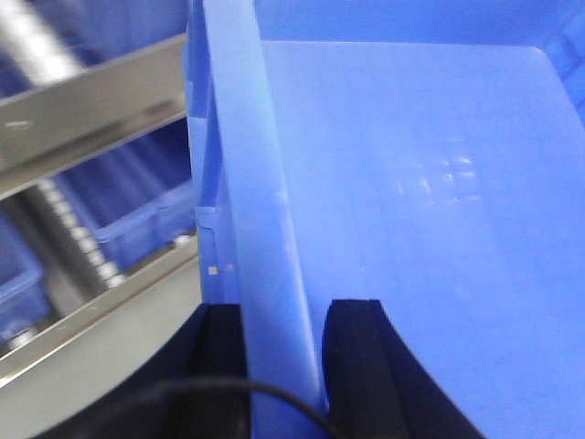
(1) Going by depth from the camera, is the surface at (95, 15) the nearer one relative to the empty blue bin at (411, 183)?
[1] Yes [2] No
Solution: [2] No
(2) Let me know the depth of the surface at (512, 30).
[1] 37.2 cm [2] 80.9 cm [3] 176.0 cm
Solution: [1] 37.2 cm
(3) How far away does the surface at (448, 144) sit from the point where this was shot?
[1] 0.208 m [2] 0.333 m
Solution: [2] 0.333 m
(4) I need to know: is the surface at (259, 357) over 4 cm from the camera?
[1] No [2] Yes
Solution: [2] Yes
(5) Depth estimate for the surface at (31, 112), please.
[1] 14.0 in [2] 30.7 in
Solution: [1] 14.0 in
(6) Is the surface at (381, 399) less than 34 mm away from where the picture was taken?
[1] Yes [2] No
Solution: [2] No
